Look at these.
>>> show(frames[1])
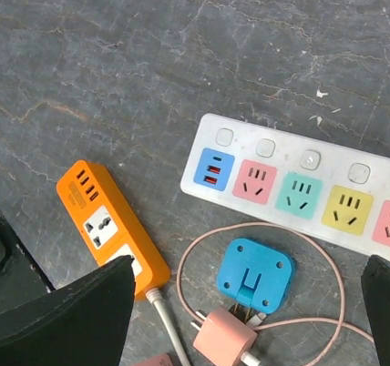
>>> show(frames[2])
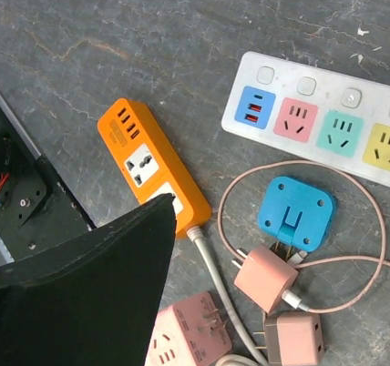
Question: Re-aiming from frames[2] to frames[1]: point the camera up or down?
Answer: up

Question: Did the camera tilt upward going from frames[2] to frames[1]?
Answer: yes

